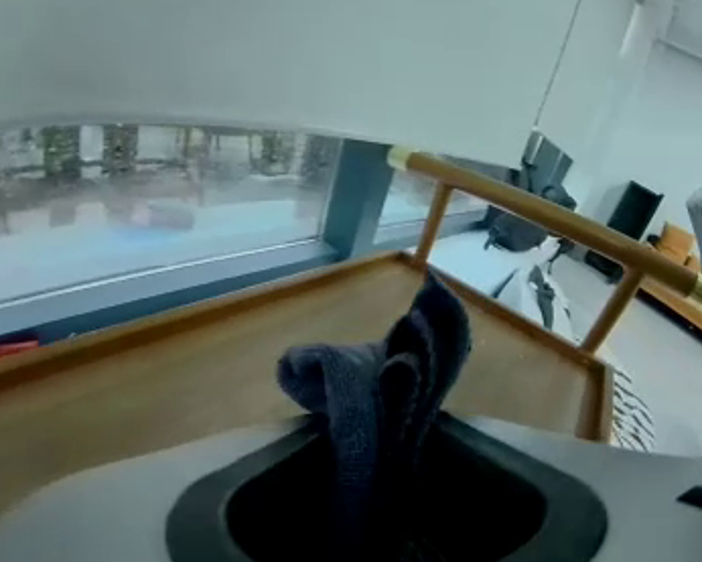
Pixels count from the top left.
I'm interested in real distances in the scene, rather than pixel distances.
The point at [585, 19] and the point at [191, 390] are 1807 mm apart.
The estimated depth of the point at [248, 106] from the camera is 354 mm.
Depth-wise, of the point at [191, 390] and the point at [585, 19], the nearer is the point at [191, 390].
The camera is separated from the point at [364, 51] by 409 mm.
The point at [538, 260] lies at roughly 1379 mm from the camera.
